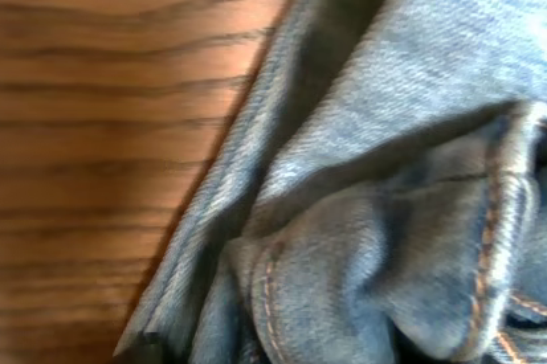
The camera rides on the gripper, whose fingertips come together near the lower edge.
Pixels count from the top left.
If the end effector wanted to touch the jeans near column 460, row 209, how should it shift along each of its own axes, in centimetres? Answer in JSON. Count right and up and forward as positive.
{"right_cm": 2.6, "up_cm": 4.0, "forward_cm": -0.7}
